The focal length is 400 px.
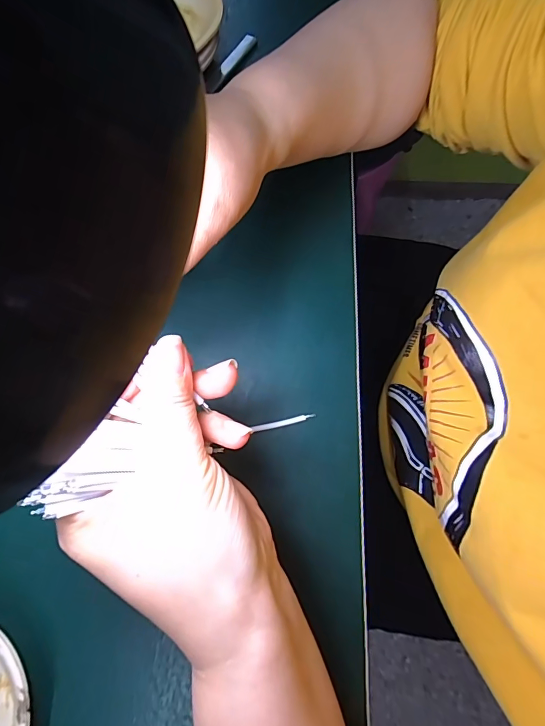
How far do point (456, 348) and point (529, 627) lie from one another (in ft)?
0.378

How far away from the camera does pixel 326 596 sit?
0.772 ft

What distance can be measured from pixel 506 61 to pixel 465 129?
4.7 centimetres

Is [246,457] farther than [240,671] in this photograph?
Yes

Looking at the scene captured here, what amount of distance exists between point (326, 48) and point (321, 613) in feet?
0.950

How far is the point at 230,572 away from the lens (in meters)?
0.140

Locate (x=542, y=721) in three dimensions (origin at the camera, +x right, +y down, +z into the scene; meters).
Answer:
(0.105, 0.142, 0.202)

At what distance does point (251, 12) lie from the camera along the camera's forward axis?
298mm

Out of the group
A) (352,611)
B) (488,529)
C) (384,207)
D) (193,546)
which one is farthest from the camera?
(384,207)

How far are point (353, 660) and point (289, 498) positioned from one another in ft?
0.254

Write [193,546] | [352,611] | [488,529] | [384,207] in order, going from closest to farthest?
[193,546] < [488,529] < [352,611] < [384,207]

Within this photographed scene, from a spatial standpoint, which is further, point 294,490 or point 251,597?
point 294,490

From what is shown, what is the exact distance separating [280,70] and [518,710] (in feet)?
0.978

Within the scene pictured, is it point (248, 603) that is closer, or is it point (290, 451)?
point (248, 603)

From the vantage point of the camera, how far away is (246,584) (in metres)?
0.142

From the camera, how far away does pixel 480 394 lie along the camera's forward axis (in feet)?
0.727

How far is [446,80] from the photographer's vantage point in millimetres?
228

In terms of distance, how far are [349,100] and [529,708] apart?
286 millimetres

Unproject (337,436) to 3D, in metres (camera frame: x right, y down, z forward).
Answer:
(0.033, 0.040, 0.245)

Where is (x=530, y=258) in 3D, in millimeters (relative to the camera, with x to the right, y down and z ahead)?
(117, -51, 202)

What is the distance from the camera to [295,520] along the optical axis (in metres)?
0.240

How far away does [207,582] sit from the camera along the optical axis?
5.40 inches

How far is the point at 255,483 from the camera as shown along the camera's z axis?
0.239 m
